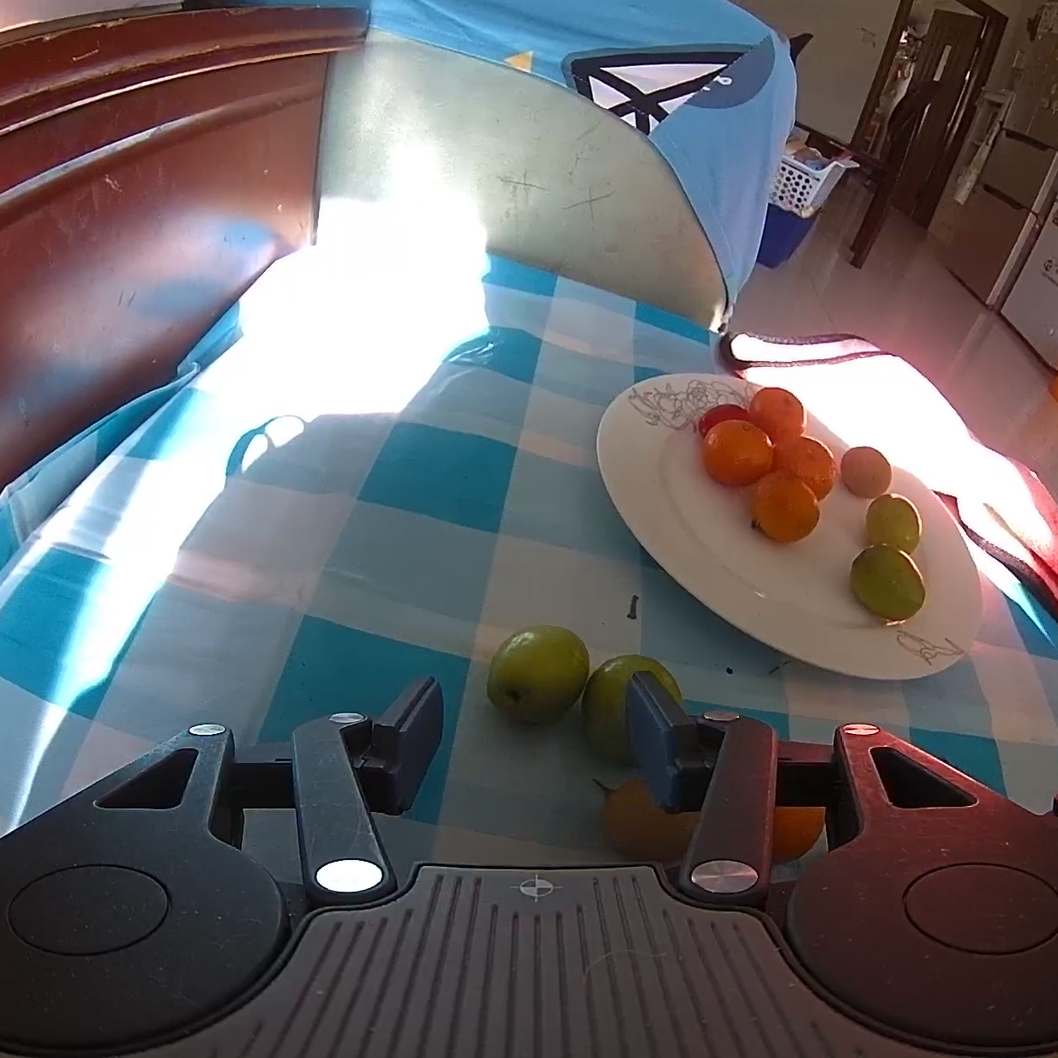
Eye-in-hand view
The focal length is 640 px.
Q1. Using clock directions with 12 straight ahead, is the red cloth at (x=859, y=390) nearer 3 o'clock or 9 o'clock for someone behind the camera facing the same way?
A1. 3 o'clock

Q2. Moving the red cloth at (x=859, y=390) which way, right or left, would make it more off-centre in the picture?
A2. right

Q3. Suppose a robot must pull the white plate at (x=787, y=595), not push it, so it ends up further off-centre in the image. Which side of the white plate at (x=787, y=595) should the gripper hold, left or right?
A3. right

